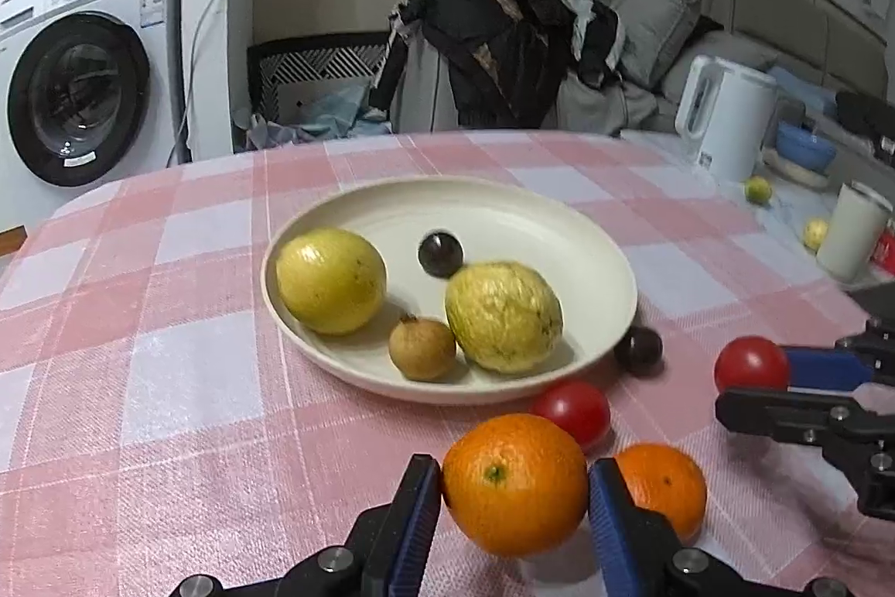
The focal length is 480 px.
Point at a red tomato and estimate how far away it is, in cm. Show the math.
Pixel: (573, 410)
Edge pixels: (548, 388), (610, 435)
Span in the image = sqrt((610 - 548)^2 + (435 - 388)^2) = 78 px
Physical span ≈ 3.9 cm
Depth = focal length * physical span / span in the image = 480 * 3.9 / 78 = 24.0 cm
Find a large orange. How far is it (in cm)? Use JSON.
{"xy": [515, 484], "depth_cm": 13.1}
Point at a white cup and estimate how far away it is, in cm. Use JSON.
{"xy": [855, 232], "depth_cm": 65.0}
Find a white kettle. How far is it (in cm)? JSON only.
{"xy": [728, 120], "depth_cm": 93.3}
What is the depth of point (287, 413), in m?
0.229
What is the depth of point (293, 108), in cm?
182.5
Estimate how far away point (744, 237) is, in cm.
49.1
